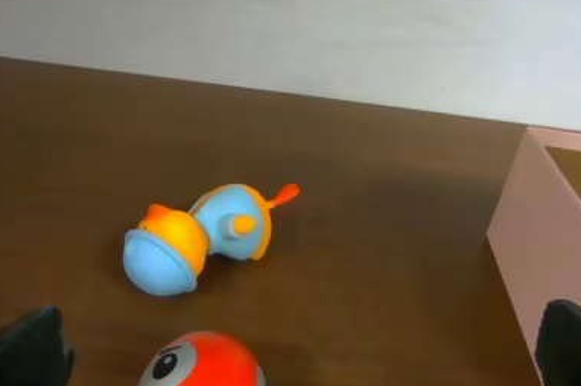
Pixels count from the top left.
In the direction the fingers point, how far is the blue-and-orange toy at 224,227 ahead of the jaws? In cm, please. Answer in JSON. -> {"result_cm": 20.4}
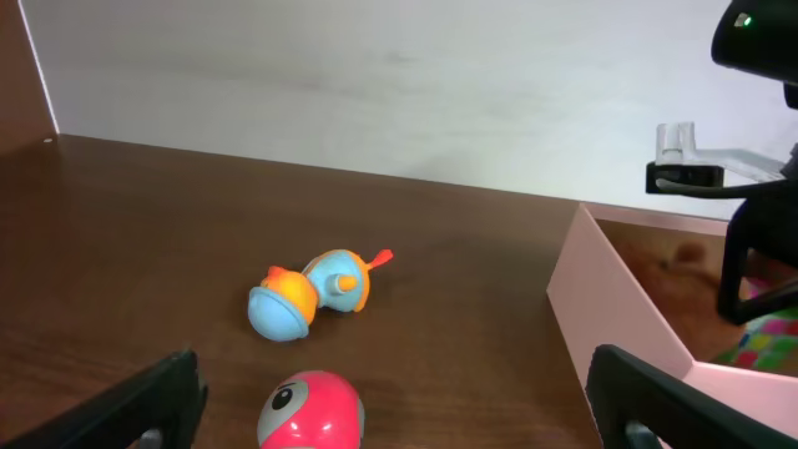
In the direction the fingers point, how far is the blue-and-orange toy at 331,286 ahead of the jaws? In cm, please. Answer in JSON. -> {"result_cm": 20.3}
